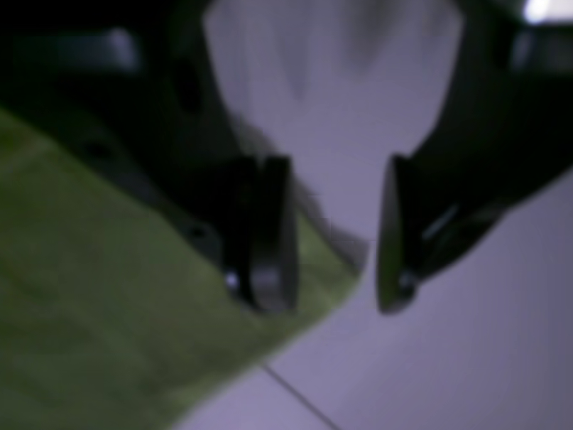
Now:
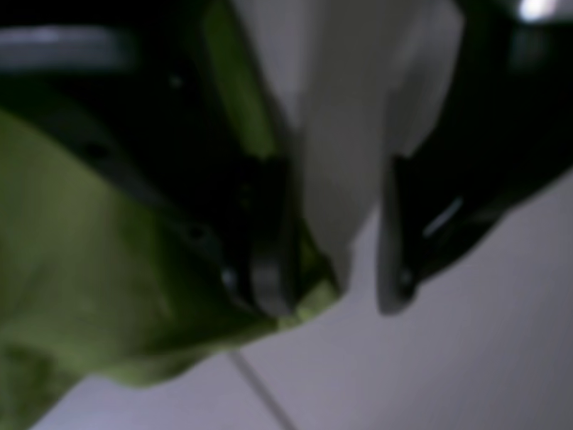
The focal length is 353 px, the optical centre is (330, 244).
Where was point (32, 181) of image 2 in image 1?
[122, 290]
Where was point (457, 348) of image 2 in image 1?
[396, 319]
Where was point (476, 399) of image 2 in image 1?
[410, 343]
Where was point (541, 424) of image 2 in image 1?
[442, 347]
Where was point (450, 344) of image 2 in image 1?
[392, 318]
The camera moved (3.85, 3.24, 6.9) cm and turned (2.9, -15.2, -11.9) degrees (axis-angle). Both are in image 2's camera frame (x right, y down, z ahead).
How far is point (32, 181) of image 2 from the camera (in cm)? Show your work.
Match in image 1: (122, 290)
Lens distortion: too large to triangulate
Estimated depth ≈ 11.0 cm
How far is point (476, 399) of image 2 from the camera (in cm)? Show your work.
Match in image 1: (410, 343)
Lens distortion: too large to triangulate
Estimated depth ≈ 12.5 cm
